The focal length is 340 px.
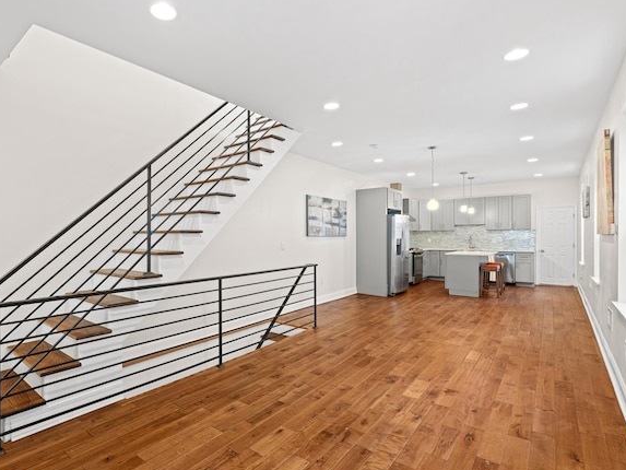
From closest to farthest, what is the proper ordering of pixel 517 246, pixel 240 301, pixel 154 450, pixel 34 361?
pixel 154 450
pixel 34 361
pixel 240 301
pixel 517 246

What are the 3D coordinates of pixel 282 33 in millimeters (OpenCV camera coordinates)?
(-222, -1436, 2468)

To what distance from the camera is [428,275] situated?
1027 centimetres

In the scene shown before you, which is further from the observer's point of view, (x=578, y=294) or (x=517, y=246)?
(x=517, y=246)

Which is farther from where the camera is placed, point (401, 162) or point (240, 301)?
point (401, 162)

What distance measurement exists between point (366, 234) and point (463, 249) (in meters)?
4.03

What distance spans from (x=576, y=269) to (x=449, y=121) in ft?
21.7

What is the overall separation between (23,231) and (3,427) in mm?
1616

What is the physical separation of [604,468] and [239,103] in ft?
13.5

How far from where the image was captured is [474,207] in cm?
968

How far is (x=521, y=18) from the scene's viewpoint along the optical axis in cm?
235

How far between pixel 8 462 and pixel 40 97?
2905mm

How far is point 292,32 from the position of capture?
2.45 metres

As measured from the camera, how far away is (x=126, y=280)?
121 inches

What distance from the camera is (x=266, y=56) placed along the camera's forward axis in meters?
2.79

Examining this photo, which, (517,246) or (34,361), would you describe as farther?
(517,246)

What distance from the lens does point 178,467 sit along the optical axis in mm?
1895

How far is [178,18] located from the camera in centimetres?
226

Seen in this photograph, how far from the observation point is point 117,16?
2225 millimetres

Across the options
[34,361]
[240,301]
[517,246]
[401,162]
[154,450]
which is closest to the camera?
[154,450]

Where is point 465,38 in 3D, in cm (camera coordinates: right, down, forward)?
(111, -143, 259)

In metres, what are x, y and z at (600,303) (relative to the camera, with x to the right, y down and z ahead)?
(3.41, 0.82, 4.22)

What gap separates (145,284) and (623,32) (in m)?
4.19
